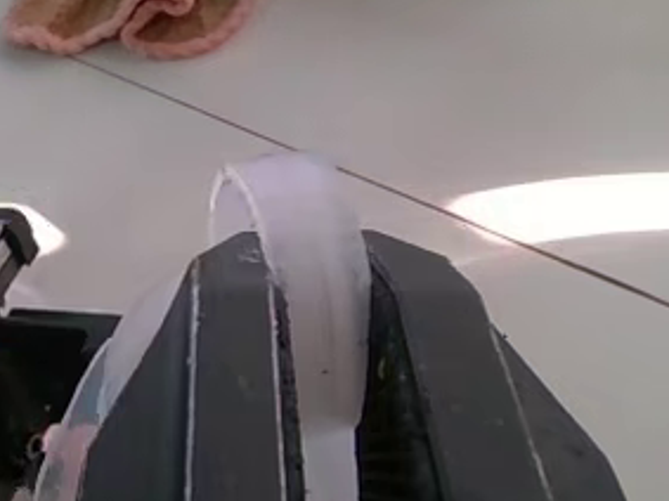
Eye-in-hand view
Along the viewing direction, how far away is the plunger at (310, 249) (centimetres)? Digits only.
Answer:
8.8
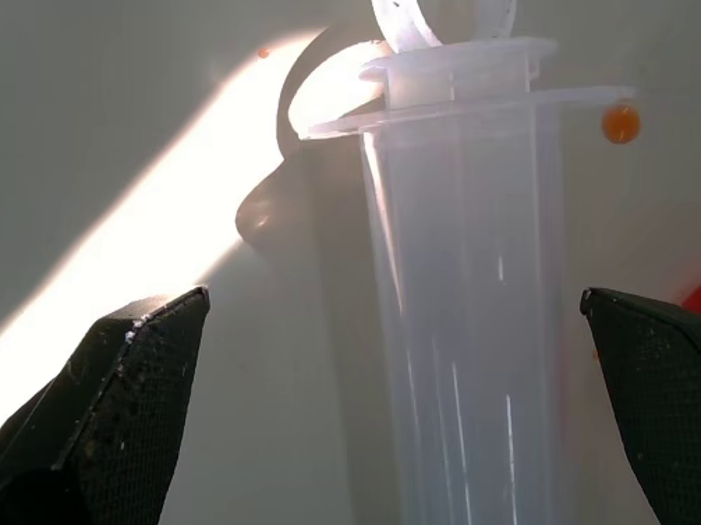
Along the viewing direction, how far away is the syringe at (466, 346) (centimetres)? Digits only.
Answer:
11.0
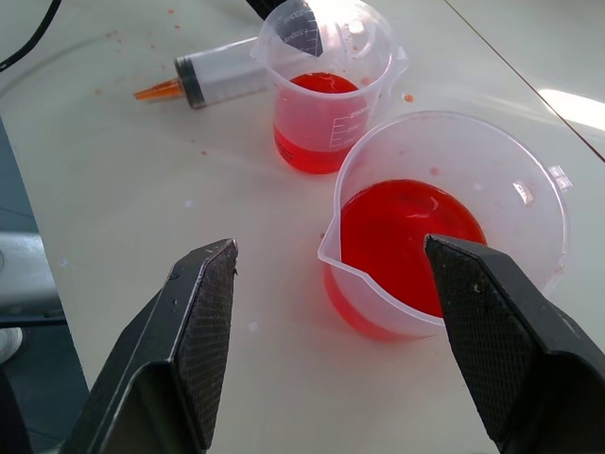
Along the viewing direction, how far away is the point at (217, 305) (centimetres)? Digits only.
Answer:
8.1
